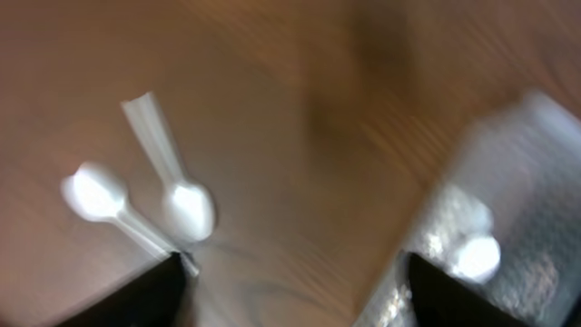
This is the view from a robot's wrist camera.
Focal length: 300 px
How much does the white handle located at (142,109) measure along its longest side in inches? -> It's about 3.9 inches long.
What's the grasp width for the white handle located at (142,109) in inches? -> It measures about 1.2 inches.
Compute the norm of the vector from the white plastic spoon located at (188,204) to the white handle located at (142,109). Answer in inches. -> They're about 4.6 inches apart.
